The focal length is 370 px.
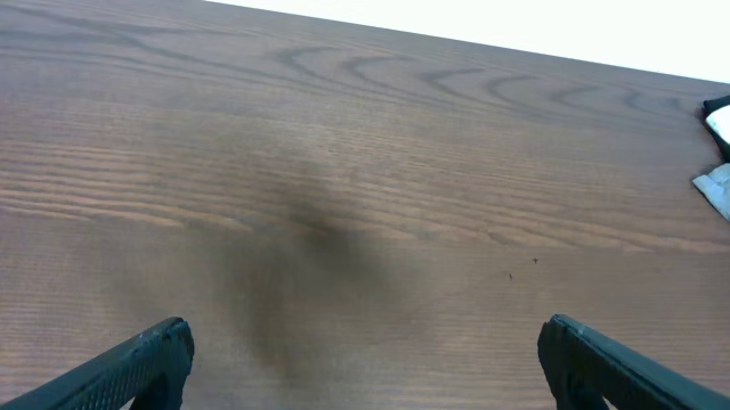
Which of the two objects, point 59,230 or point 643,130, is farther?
point 643,130

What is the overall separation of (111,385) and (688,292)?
1.732ft

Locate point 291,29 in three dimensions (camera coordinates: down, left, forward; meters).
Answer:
(-0.244, 0.106, 0.508)

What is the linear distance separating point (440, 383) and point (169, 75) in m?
0.43

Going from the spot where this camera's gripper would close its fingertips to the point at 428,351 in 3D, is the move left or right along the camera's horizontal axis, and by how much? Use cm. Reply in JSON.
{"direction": "right", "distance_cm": 5.3}

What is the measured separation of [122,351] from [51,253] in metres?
0.31

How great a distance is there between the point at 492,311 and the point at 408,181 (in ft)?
0.52

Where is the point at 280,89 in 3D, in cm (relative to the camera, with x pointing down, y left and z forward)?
(-14.0, 10.7, 44.5)

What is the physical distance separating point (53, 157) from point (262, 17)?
0.31 m

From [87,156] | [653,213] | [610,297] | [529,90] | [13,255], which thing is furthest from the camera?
[529,90]

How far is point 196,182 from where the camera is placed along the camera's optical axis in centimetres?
35.9

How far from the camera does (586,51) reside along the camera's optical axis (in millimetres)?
601

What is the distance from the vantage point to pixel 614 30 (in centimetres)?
56.9

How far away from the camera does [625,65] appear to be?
24.63 inches

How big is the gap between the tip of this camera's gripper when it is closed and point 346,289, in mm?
243

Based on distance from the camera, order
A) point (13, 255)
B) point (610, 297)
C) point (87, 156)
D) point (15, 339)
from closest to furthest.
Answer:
point (15, 339) → point (13, 255) → point (87, 156) → point (610, 297)

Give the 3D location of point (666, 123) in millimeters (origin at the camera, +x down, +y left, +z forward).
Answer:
(-127, -459, 564)

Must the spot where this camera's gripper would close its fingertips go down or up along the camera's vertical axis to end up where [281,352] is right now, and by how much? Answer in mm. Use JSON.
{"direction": "down", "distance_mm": 84}

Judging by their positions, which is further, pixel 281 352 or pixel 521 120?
pixel 521 120

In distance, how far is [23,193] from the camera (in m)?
0.32

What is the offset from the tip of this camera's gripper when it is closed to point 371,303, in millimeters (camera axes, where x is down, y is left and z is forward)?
(54, -3, 236)

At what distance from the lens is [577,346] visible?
8.0 cm

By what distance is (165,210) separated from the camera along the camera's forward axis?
339 millimetres

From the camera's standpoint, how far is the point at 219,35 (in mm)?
474

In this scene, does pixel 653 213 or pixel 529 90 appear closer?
pixel 653 213

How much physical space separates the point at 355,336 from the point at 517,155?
11.98 inches

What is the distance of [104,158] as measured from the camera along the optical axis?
353 millimetres
